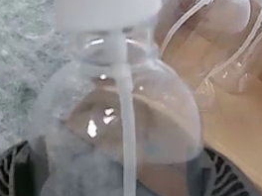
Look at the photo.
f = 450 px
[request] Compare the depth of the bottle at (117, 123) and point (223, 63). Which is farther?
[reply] point (223, 63)
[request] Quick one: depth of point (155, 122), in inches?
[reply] 4.4 inches
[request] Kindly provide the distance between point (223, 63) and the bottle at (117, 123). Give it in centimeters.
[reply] 19.7 centimeters
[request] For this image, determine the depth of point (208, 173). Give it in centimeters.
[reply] 12.0 centimeters
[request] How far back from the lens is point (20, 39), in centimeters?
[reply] 26.2 centimeters
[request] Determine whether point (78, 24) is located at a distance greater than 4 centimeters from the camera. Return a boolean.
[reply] true
